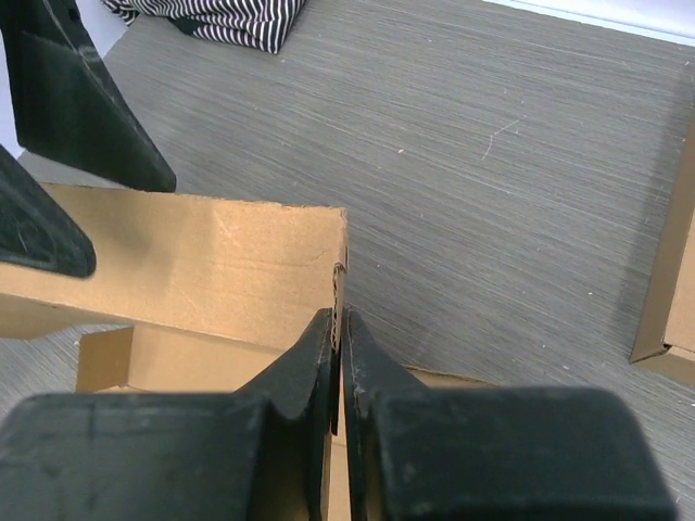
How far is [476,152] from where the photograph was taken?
408mm

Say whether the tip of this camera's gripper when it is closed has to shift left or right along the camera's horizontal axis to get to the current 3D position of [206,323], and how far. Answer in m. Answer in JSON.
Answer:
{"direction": "left", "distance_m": 0.054}

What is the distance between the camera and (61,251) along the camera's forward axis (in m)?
0.145

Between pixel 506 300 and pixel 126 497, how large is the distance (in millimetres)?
359

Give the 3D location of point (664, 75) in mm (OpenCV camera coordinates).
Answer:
(298, -176, 390)

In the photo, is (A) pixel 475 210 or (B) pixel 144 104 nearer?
(A) pixel 475 210

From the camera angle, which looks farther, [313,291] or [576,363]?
[576,363]

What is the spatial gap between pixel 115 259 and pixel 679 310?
12.86 inches

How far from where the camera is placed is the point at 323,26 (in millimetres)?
514

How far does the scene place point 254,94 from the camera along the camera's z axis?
1.644 ft

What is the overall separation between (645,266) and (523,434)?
15.09 inches

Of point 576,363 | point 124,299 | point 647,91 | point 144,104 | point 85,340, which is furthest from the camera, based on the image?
point 144,104

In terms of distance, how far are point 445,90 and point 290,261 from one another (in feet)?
1.154

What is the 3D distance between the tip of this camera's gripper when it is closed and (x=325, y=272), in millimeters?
20

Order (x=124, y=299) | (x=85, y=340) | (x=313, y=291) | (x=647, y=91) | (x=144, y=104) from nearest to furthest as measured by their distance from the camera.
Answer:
(x=313, y=291)
(x=124, y=299)
(x=85, y=340)
(x=647, y=91)
(x=144, y=104)

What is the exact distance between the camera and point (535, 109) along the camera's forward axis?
409 mm

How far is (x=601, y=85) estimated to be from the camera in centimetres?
40.2

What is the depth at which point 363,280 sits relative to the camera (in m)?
0.390

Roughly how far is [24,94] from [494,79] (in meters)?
0.401

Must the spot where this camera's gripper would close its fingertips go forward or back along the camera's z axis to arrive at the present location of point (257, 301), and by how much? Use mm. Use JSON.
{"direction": "forward", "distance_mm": 21}

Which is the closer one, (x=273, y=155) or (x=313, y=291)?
(x=313, y=291)

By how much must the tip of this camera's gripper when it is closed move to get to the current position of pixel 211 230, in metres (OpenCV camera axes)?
(-0.052, -0.032, 0.026)

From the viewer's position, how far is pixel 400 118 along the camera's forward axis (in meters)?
0.441

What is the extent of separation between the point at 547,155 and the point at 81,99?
368mm

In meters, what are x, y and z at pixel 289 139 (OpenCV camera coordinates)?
(-0.057, -0.138, 0.466)

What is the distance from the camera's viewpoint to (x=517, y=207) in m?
0.380

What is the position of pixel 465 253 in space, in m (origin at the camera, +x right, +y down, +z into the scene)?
(0.109, -0.011, 0.376)
